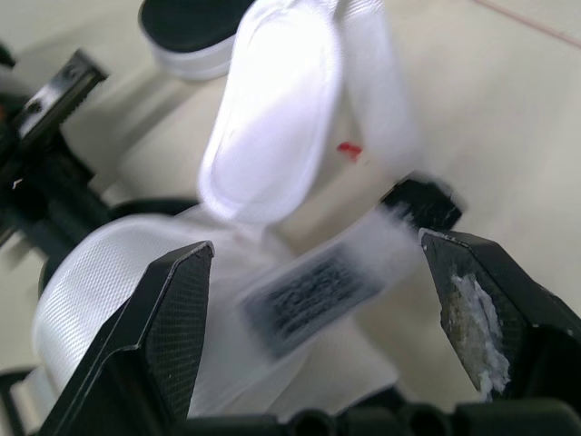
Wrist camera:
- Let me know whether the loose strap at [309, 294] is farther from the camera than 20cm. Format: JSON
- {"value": false}
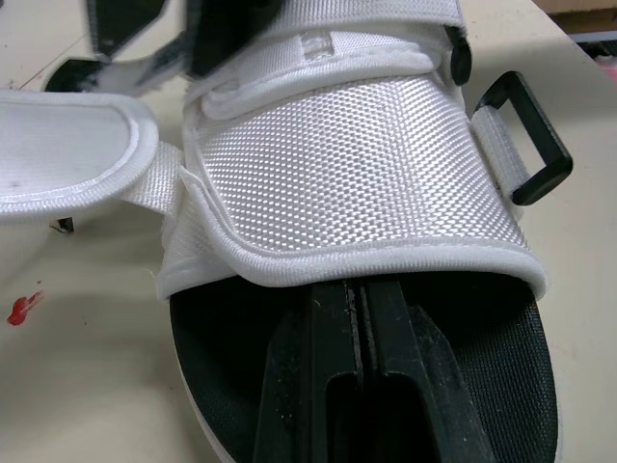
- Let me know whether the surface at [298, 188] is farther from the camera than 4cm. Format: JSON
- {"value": true}
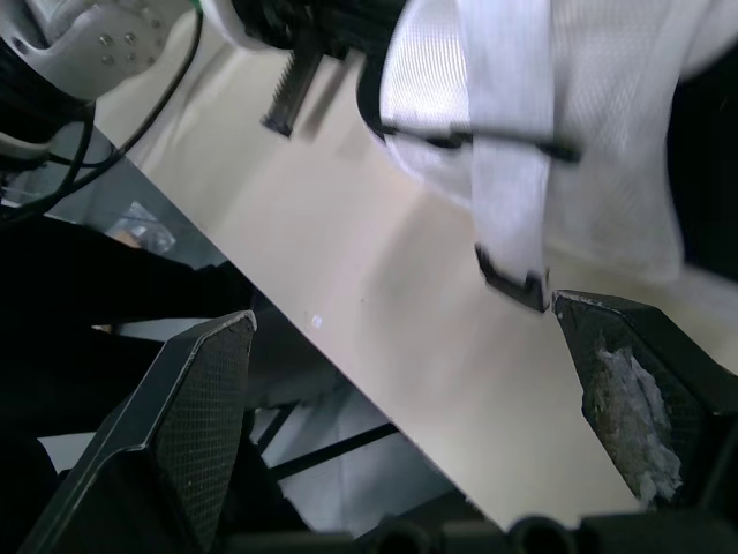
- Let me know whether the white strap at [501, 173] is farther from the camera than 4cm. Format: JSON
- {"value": true}
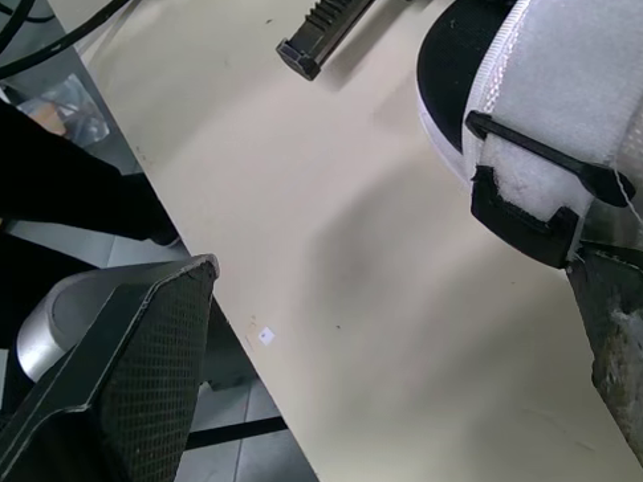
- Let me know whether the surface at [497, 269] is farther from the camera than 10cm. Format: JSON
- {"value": true}
